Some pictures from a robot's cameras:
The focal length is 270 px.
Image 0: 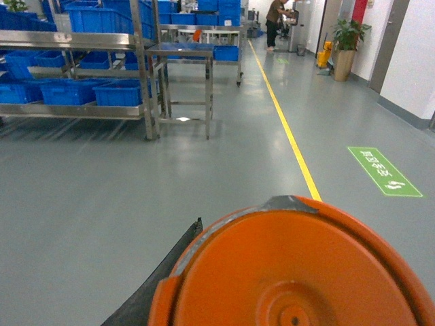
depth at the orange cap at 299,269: 3.4 in
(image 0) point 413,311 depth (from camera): 2.8 in
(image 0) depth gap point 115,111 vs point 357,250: 85.4 in
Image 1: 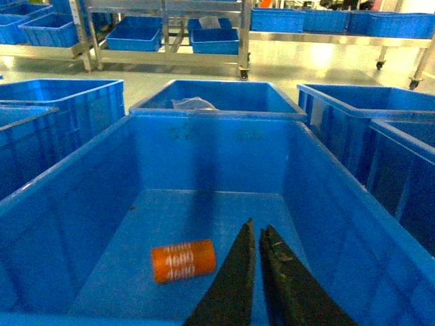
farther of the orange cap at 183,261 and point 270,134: point 270,134
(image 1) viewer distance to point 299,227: 17.0 in
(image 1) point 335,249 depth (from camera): 11.6 in
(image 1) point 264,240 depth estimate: 3.6 in
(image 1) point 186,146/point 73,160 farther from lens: point 186,146
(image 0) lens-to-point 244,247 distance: 3.5 in
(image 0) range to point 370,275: 3.0 in
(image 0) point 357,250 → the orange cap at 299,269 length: 0.7 in
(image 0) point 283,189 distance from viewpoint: 74.9 in
